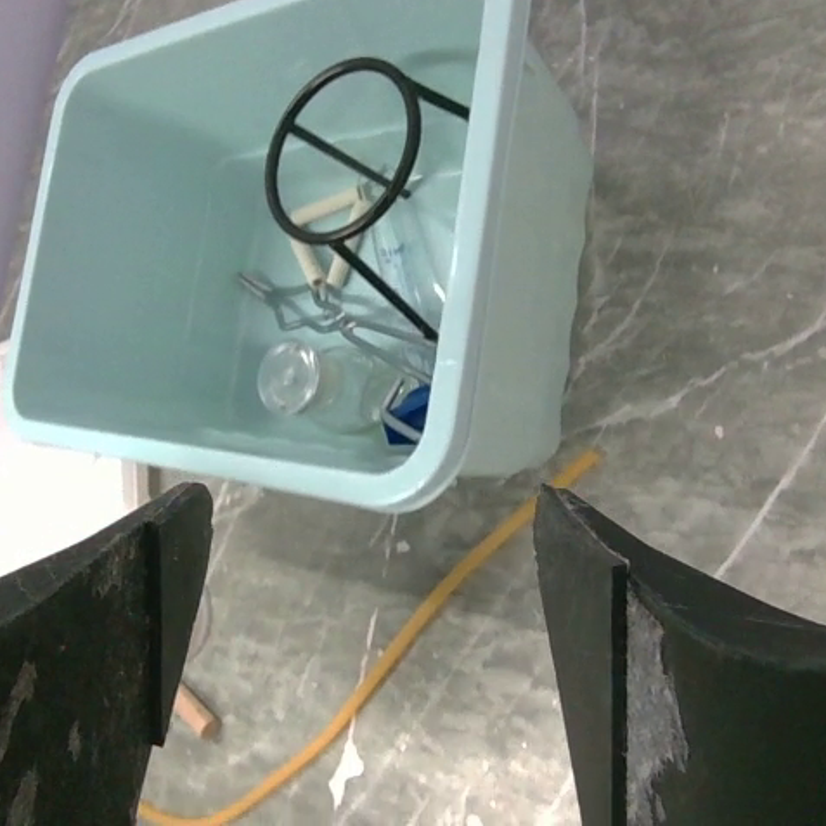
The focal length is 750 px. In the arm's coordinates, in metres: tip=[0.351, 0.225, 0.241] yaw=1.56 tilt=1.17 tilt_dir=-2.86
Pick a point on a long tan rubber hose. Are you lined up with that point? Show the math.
Long tan rubber hose: at (288, 769)
Spot straight below the gripper: (684, 536)
Error right in the image ≈ -0.236 m
Error up in the image ≈ -0.131 m
Image right, in the arm's axes = (cos(yaw), sin(yaw)) = (cos(1.56), sin(1.56)) = (0.011, 1.000)
Image up, in the arm's axes = (-sin(yaw), cos(yaw)) = (-1.000, 0.011)
Move = error right · image right + error up · image up = -0.236 · (0.011, 1.000) + (-0.131) · (-1.000, 0.011) = (0.128, -0.237) m
New position = tip + move = (0.351, 0.225) + (0.128, -0.237) = (0.479, -0.012) m
Length of the move = √(0.128² + (-0.237)²) = 0.269 m
Lined up (within 0.02 m)? 0.269 ≥ 0.02, so no
